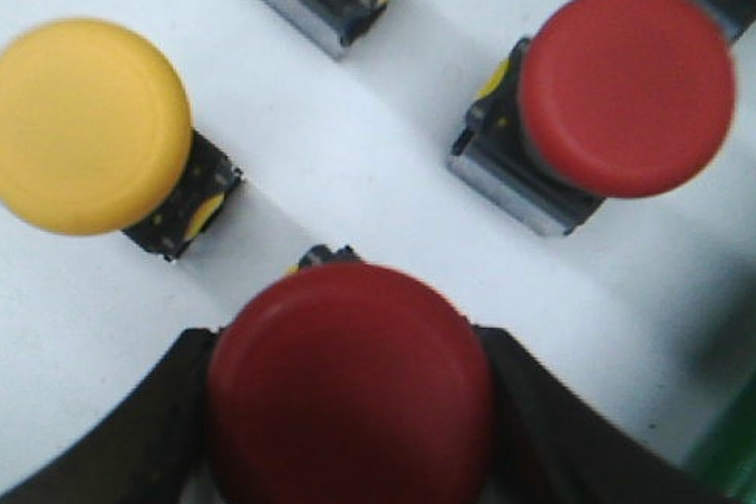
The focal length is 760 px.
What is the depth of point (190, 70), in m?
0.21
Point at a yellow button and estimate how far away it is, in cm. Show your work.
Location: (81, 107)
Edges: (81, 19), (81, 234)
Size in the image = 234 − 19 = 215 px
Physical size ≈ 3.8 cm
Depth = focal length × physical size ÷ size in the image = 760 × 3.8 ÷ 215 = 13.4 cm
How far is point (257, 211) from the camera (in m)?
0.21
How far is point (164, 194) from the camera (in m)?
0.14
